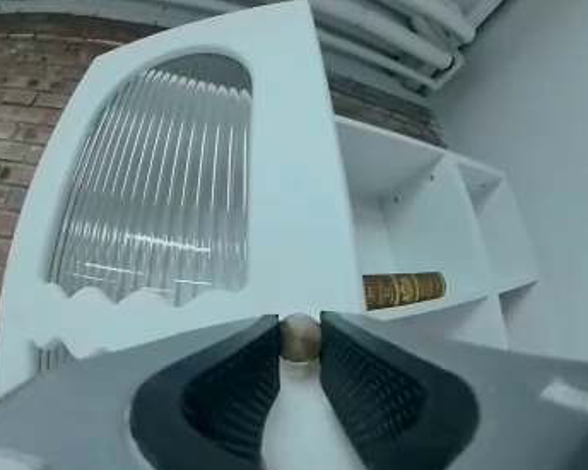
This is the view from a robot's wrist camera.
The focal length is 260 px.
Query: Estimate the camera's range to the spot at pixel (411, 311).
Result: 13.5 inches
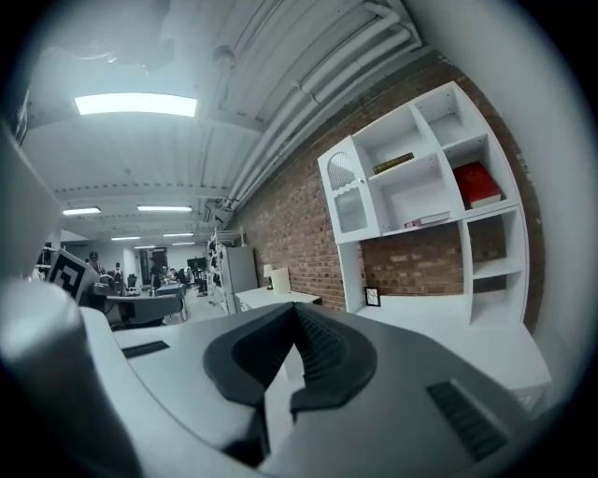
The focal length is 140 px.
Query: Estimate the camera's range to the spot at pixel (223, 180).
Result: 106.1 inches
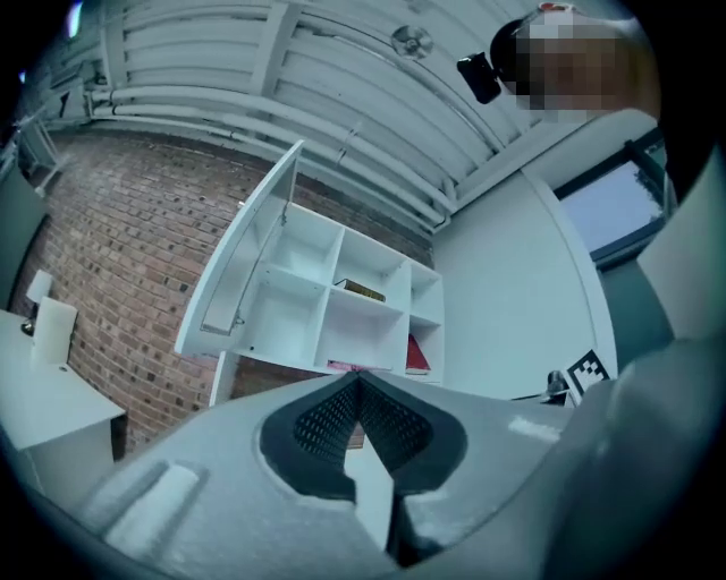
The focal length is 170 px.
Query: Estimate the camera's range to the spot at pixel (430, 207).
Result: 50.5 inches
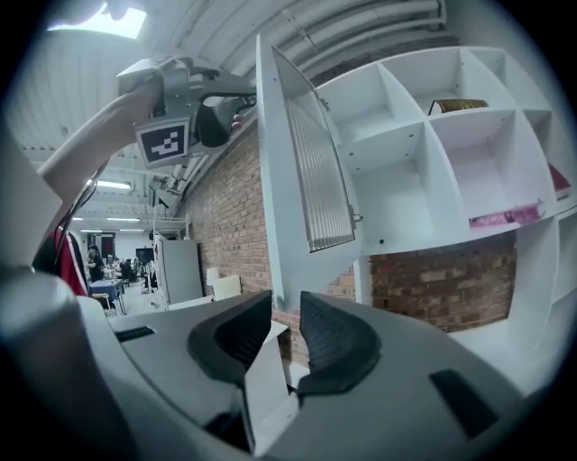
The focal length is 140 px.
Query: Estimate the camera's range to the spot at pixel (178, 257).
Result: 61.8 inches
